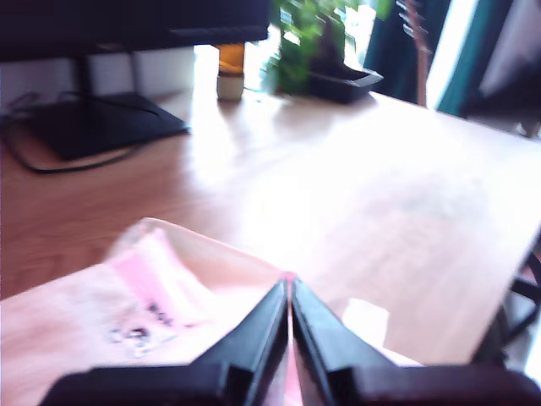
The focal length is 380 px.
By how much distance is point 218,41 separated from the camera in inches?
23.05

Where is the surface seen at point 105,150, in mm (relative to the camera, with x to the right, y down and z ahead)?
(-213, -72, 478)

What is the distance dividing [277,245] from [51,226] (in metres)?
0.205

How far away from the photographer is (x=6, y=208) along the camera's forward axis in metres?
0.362

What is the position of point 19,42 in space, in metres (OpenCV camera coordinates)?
(-0.271, -0.175, 0.404)

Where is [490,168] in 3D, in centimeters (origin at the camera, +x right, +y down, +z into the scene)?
(31.1, -5.7, 55.7)

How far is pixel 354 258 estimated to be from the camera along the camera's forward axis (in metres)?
0.352

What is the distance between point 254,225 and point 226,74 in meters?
0.404

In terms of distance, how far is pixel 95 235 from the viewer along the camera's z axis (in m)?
0.341

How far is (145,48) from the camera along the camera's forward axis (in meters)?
0.508

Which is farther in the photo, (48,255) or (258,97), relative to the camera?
(258,97)

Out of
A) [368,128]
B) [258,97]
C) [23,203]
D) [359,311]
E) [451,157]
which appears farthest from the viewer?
[258,97]

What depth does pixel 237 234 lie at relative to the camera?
36.3 centimetres

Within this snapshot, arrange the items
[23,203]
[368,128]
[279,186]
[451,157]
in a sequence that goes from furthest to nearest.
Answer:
[368,128] → [451,157] → [279,186] → [23,203]

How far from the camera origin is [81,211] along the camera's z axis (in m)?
0.369

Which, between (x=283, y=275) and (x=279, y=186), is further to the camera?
(x=279, y=186)

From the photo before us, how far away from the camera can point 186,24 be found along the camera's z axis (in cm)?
53.5

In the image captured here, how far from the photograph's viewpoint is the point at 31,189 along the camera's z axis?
0.393 m

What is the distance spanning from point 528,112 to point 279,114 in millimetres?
423

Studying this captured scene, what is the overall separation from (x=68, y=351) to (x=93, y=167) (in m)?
0.297

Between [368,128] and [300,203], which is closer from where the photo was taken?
[300,203]

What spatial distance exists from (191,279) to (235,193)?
155 mm

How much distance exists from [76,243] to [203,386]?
0.320 m
